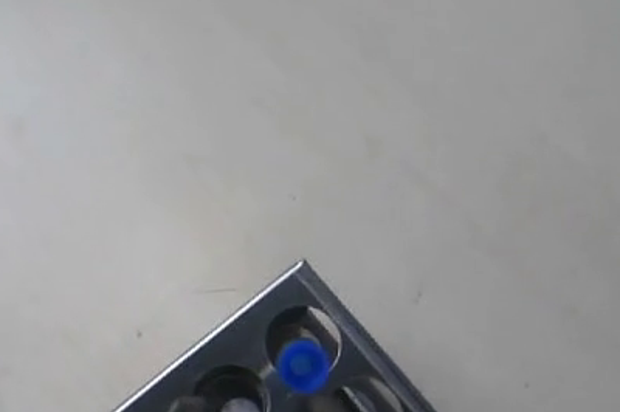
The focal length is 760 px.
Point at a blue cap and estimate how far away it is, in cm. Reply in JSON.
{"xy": [303, 360], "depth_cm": 17.2}
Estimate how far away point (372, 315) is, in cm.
28.8
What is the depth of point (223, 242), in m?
0.294
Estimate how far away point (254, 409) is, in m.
0.197
